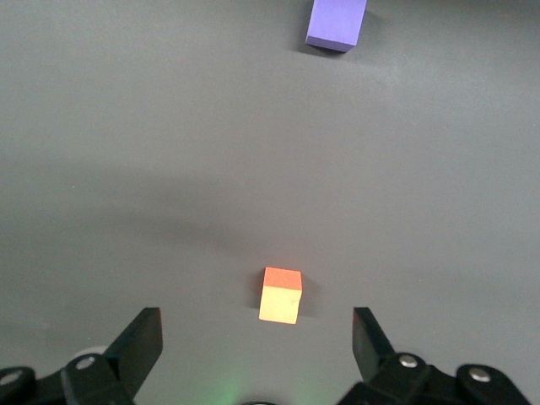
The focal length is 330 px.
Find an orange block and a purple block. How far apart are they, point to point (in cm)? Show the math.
Orange block: pixel (281, 296), depth: about 50.9 cm
Purple block: pixel (335, 24), depth: about 40.4 cm
Difference across the image: about 37.3 cm
Depth difference = 50.9 - 40.4 = 10.5 cm
Distance = sqrt(difference across the image^2 + depth difference^2) = sqrt(37.3^2 + 10.5^2) = 38.7 cm
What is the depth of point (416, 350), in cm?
59.9
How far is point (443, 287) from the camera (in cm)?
56.0
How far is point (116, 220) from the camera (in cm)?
54.5
